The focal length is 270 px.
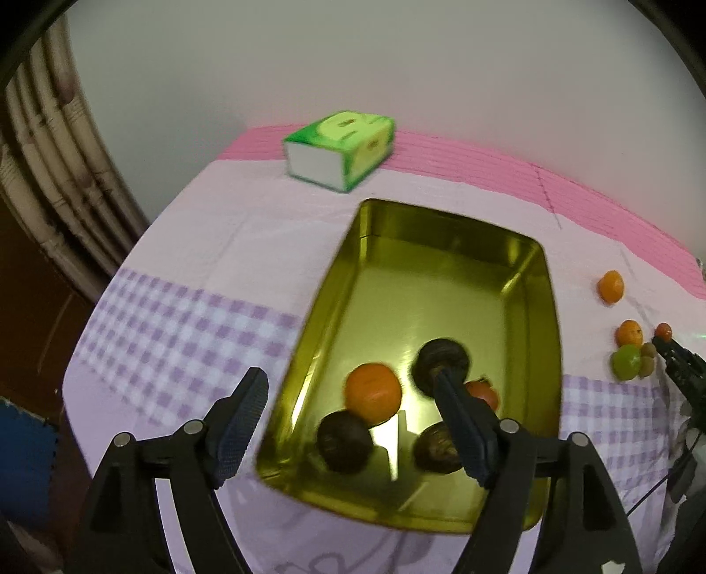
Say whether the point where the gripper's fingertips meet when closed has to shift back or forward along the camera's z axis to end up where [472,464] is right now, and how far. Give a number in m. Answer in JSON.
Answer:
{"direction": "back", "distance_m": 0.063}

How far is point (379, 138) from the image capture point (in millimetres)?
313

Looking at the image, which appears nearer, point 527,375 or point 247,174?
point 527,375

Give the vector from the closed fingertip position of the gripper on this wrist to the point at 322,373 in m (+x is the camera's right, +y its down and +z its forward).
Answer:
(-0.021, 0.020, 0.066)

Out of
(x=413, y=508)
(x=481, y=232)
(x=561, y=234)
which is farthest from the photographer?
(x=561, y=234)

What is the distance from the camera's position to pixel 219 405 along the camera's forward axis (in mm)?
80

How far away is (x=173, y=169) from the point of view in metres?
0.616

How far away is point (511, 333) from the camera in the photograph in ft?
0.681

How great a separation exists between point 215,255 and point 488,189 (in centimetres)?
35.7

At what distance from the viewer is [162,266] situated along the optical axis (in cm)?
26.4

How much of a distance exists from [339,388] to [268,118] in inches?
21.12

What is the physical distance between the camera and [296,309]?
0.227 m

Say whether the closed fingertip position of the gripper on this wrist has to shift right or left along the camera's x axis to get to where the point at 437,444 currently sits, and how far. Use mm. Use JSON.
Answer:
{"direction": "right", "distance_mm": 54}

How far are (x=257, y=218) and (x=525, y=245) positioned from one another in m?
0.287

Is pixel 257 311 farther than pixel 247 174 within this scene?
No

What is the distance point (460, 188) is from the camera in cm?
32.1

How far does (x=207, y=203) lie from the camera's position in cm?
32.4

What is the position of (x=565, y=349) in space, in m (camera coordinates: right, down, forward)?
(0.202, 0.048, 0.194)

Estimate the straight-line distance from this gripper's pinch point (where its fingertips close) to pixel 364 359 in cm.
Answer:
7.3

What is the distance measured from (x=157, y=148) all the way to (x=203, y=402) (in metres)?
0.777

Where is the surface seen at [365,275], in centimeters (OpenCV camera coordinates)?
(1.3, -2.1, 24.4)

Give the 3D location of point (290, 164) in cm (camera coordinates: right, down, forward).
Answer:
(-8.0, -17.8, 32.3)

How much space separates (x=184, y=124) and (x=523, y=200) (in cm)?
74.5

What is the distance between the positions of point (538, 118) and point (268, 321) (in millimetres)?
512

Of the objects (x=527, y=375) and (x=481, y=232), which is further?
(x=481, y=232)

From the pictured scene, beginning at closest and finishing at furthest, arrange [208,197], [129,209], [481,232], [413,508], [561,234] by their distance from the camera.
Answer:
[413,508], [481,232], [561,234], [208,197], [129,209]

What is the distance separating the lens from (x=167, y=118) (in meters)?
0.465
